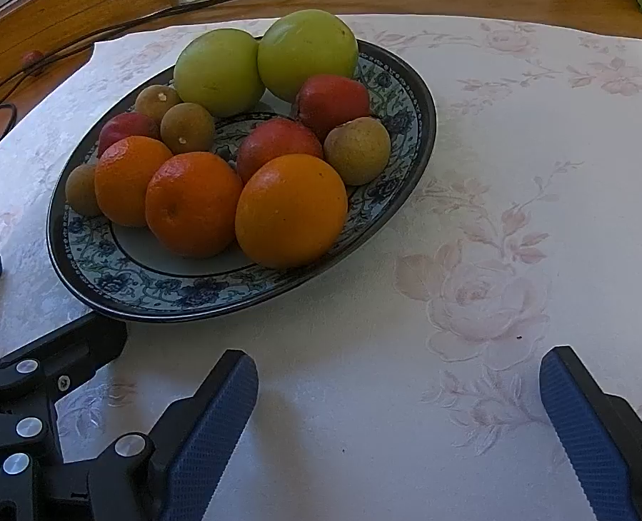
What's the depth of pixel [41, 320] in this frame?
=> 0.162 m.
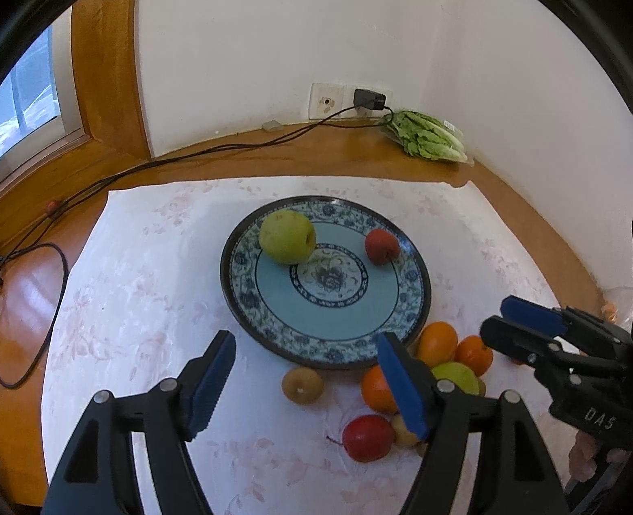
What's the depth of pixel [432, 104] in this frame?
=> 0.605 m.
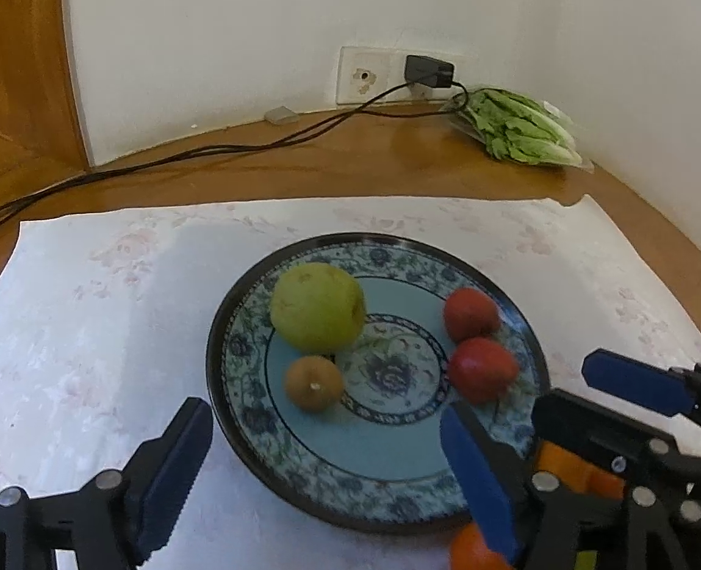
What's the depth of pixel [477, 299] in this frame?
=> 0.191 m.
